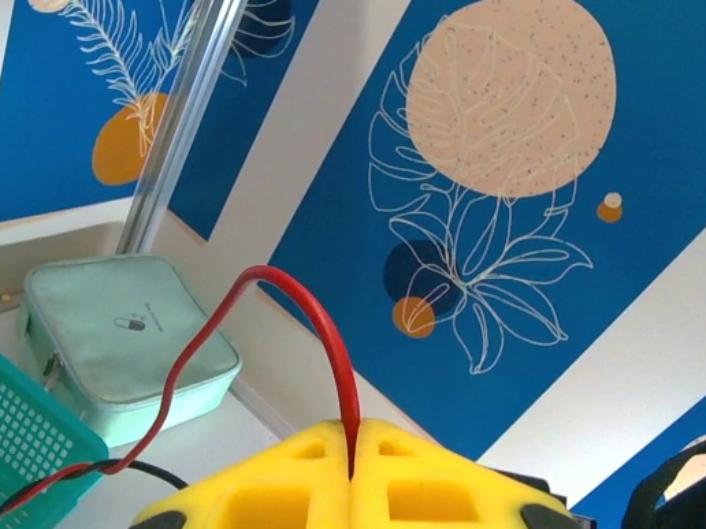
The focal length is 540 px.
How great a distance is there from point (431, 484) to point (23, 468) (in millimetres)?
645

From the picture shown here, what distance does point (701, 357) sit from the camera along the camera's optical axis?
1.973 feet

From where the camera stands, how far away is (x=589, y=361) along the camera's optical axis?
0.657m

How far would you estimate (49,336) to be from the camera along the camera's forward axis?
639mm

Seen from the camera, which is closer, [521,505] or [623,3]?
[521,505]

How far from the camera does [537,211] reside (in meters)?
0.638

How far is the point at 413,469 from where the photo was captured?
2.96 inches

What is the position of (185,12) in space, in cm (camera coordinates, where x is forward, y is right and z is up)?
(70.4, -22.4, 33.7)

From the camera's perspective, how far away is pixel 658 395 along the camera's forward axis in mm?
632

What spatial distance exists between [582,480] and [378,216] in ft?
1.416

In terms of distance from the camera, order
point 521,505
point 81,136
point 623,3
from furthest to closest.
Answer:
point 81,136
point 623,3
point 521,505

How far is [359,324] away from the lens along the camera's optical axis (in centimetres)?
78.6

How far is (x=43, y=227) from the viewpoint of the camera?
2.469ft

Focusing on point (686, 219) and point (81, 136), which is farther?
point (81, 136)

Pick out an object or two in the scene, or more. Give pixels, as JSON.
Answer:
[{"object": "thin red cable", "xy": [320, 327]}]

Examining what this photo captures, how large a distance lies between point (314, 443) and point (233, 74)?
77.1 centimetres

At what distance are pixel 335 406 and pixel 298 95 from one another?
0.470m

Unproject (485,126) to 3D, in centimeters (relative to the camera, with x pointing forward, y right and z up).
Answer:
(64.0, 15.7, 16.5)
